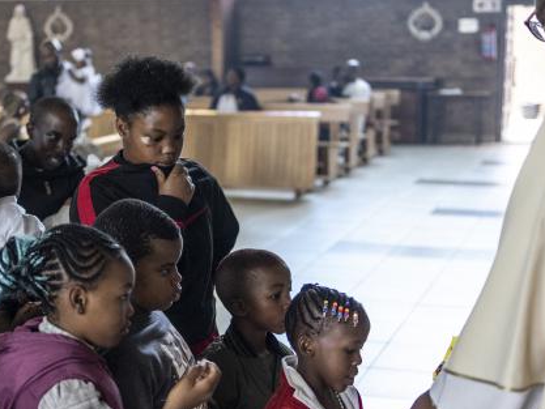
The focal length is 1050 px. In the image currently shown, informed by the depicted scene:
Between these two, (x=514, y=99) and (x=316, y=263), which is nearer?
(x=316, y=263)

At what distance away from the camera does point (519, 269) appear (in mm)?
1769

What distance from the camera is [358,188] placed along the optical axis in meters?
12.0

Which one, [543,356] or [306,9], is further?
[306,9]

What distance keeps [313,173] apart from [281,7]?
7.69 m

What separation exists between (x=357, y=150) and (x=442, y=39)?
176 inches

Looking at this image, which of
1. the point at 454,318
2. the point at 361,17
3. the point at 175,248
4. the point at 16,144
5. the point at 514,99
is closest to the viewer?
the point at 175,248

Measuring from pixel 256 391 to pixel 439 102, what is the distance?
608 inches

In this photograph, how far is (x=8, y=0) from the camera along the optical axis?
19.6 m

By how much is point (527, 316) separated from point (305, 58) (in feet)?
55.2

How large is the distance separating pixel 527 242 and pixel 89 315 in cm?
78

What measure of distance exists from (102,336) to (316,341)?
1.58ft

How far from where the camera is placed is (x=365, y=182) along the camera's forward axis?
12539 mm

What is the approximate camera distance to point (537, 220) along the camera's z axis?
1.77m

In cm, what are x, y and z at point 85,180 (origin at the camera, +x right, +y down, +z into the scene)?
(-47, -6, 269)

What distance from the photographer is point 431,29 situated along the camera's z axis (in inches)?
692

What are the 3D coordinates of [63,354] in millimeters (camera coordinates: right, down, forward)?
(-368, 265, 1854)

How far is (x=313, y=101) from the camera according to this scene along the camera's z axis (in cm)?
1416

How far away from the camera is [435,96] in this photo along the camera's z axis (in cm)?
1737

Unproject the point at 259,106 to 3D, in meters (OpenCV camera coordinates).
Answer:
(-0.16, -1.22, 13.17)

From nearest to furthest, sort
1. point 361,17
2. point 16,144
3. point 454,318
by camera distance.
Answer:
point 16,144
point 454,318
point 361,17

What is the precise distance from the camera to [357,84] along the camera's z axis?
1506cm
